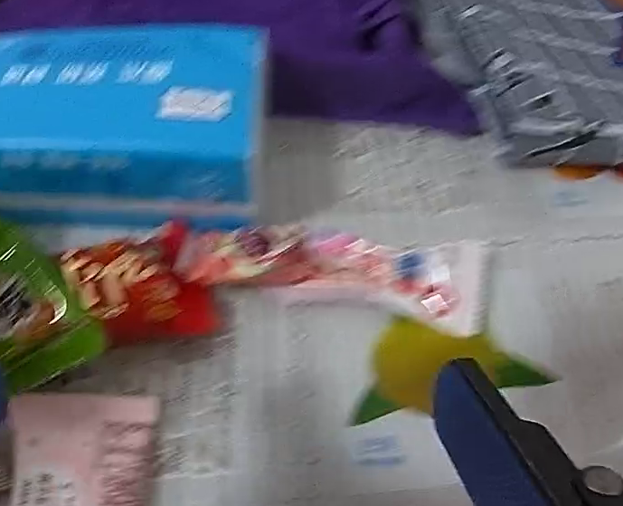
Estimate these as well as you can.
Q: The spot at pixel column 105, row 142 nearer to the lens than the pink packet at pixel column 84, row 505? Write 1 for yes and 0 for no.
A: 0
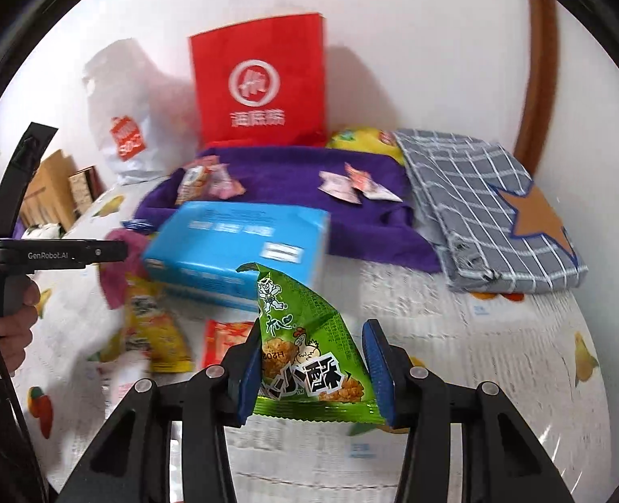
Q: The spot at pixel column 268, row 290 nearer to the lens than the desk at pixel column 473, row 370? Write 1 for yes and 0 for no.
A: 1
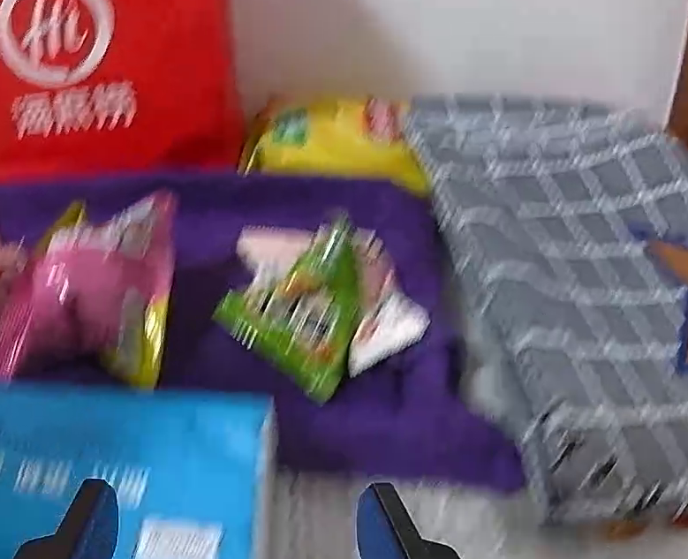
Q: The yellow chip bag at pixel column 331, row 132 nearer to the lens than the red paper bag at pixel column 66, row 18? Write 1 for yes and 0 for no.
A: 0
